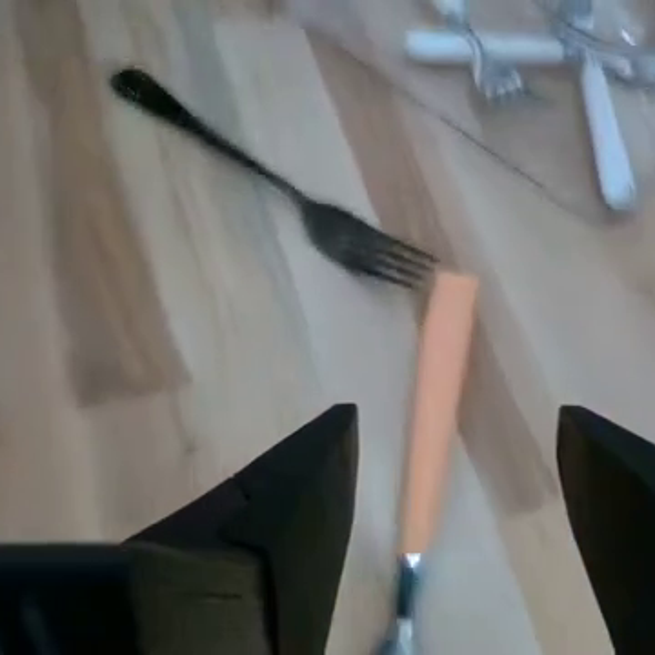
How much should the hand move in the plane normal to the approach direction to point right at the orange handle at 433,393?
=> right: 1 mm / down: 51 mm
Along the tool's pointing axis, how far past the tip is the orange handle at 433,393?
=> 115 mm
